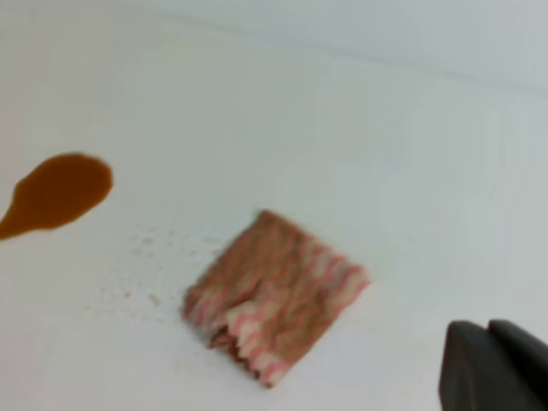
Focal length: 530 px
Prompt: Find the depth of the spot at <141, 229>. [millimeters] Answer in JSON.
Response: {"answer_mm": 436}

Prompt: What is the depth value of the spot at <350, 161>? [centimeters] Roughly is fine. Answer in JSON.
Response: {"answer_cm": 51}

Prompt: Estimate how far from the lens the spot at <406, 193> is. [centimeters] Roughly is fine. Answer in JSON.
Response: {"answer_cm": 50}

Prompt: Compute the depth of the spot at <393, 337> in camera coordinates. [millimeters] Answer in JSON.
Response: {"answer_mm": 407}

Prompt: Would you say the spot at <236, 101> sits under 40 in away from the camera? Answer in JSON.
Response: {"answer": true}

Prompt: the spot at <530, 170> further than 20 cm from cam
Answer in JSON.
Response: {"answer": true}

